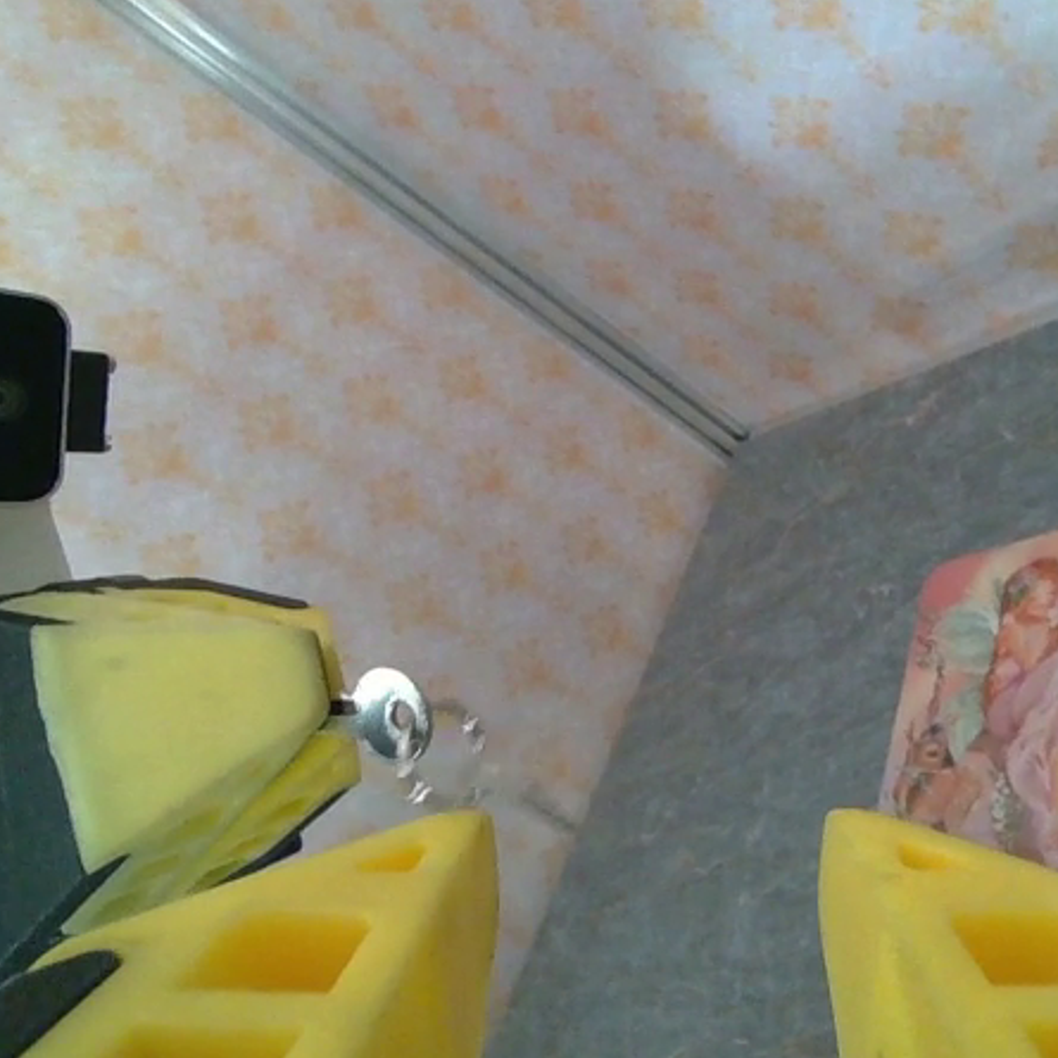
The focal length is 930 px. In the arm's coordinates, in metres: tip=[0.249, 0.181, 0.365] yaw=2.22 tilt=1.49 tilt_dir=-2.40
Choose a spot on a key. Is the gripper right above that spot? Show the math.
Key: at (388, 714)
Going straight down, the gripper lands: right of the image
Error right in the image ≈ -0.038 m
Error up in the image ≈ 0.035 m
Image right, in the arm's axes = (cos(yaw), sin(yaw)) = (cos(2.22), sin(2.22)) = (-0.605, 0.797)
Image up, in the arm's axes = (-sin(yaw), cos(yaw)) = (-0.797, -0.605)
Move = error right × image right + error up × image up = -0.038 × (-0.605, 0.797) + 0.035 × (-0.797, -0.605) = (-0.005, -0.051) m
Goal = tip + move = (0.249, 0.181) + (-0.005, -0.051) = (0.244, 0.130) m
Distance to move = √((-0.005)² + (-0.051)²) = 0.051 m
Lined up (within 0.02 m)? 0.051 ≥ 0.02, so no
